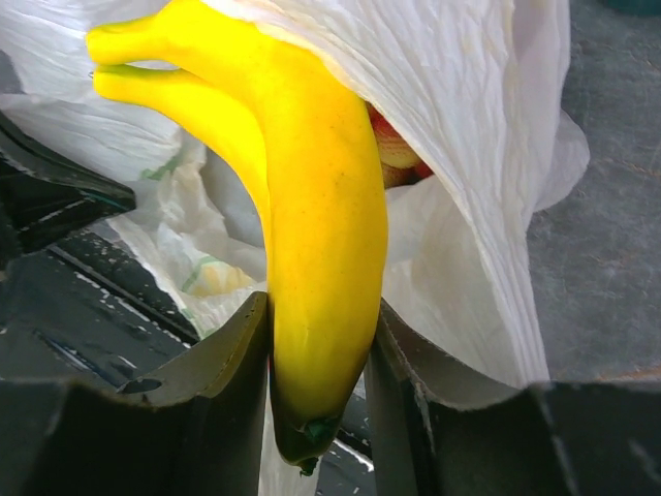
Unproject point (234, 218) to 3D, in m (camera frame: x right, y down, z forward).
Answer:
(-0.071, -0.022, 0.331)

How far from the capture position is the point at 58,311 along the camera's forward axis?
36.4 centimetres

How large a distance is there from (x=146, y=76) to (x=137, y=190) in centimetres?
15.7

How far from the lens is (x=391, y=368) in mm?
89

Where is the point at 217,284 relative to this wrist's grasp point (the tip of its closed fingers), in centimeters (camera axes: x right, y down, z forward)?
(-7.8, 0.9, 17.2)

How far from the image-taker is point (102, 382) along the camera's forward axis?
0.35 meters

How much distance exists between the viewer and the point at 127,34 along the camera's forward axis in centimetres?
16.1

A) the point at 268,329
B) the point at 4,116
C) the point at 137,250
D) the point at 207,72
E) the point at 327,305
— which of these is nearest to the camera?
the point at 327,305

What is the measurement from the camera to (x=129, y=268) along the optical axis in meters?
0.36

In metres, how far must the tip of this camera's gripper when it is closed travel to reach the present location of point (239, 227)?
0.19

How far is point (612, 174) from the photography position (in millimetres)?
275

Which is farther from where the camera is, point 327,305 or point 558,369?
point 558,369

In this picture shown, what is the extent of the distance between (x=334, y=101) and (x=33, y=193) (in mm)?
237

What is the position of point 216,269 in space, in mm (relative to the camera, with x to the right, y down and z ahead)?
(-82, 15, 320)

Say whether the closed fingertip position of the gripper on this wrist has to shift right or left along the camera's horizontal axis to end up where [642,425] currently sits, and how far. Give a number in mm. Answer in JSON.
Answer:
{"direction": "right", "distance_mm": 27}

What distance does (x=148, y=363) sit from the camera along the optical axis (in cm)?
34.2

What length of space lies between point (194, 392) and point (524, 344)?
12.6 cm

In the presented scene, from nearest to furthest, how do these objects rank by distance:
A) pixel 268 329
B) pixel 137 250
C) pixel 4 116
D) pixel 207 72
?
1. pixel 268 329
2. pixel 207 72
3. pixel 4 116
4. pixel 137 250

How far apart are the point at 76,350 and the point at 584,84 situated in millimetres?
417

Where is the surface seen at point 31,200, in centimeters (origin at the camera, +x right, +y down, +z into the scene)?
(-18.4, -2.9, 26.8)

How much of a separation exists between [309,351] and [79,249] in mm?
331

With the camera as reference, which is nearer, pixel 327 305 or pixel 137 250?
pixel 327 305

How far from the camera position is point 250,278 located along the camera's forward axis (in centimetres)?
31.2

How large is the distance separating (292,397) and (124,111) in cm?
23.6

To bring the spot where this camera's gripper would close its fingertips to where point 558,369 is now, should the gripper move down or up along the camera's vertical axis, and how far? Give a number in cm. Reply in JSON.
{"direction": "down", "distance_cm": 5.7}

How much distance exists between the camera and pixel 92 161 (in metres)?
0.29

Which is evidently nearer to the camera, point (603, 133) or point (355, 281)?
point (355, 281)
